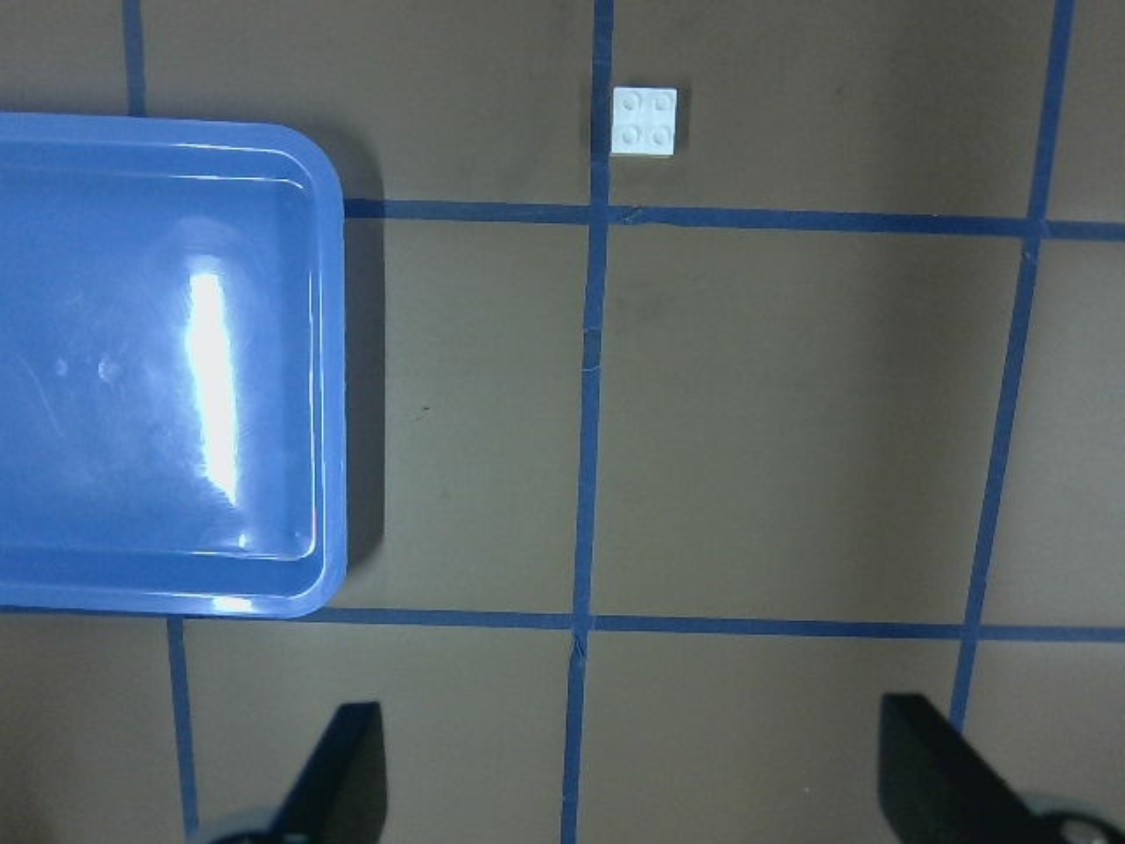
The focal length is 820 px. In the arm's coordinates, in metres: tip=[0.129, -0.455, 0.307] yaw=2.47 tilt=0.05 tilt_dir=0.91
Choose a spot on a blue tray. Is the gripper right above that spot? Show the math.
Blue tray: pixel (173, 247)
Spot straight below the gripper: (587, 436)
Offset right in the picture ≈ -0.222 m
Offset up in the picture ≈ 0.112 m
Picture right, in the arm's axes = (cos(yaw), sin(yaw)) = (cos(2.47), sin(2.47)) = (-0.783, 0.622)
Picture up, in the arm's axes = (-sin(yaw), cos(yaw)) = (-0.622, -0.783)
Move = offset right × picture right + offset up × picture up = -0.222 × (-0.783, 0.622) + 0.112 × (-0.622, -0.783) = (0.104, -0.226) m
Goal = tip + move = (0.129, -0.455) + (0.104, -0.226) = (0.233, -0.681) m
Length of the move = √(0.104² + (-0.226)²) = 0.249 m
Lined up (within 0.02 m)? 0.249 ≥ 0.02, so no
